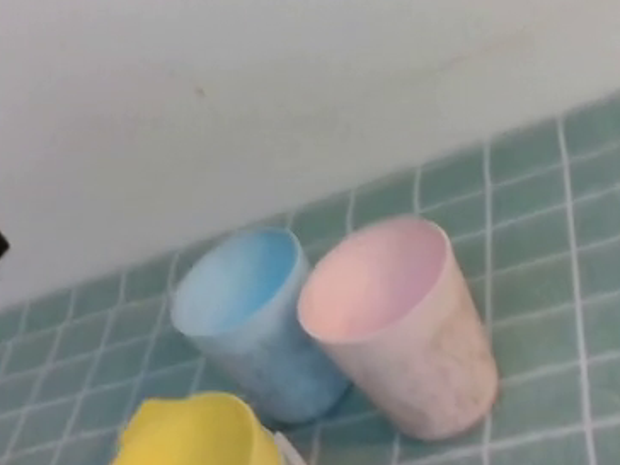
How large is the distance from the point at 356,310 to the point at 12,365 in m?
0.334

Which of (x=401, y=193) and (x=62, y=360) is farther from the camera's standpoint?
(x=62, y=360)

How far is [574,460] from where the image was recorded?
429 millimetres

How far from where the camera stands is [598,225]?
52.1 centimetres

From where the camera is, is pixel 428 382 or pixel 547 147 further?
pixel 547 147

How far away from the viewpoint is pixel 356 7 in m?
0.590

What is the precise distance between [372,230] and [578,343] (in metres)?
0.109

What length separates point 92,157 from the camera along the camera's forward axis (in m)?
0.688

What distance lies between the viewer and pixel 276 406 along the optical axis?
516mm

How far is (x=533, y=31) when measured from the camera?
22.92 inches

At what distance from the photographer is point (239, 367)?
1.625 ft

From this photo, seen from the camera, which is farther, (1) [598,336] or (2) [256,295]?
(2) [256,295]

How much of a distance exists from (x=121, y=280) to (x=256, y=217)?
112 millimetres

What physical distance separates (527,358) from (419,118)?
0.198m

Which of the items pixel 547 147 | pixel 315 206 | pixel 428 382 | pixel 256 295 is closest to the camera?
pixel 428 382

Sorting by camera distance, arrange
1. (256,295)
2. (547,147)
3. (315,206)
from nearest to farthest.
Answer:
(256,295) → (547,147) → (315,206)

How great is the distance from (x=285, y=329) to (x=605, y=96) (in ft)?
0.807

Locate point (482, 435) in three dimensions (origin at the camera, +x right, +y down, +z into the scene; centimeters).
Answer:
(7.8, 9.2, 46.3)

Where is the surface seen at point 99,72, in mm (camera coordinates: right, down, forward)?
(-131, -100, 644)

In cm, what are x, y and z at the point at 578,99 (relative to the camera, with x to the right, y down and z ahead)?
(15.7, -7.8, 60.4)

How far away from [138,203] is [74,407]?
14.7 cm

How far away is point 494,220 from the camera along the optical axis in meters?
0.565

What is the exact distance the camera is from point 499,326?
0.506 m
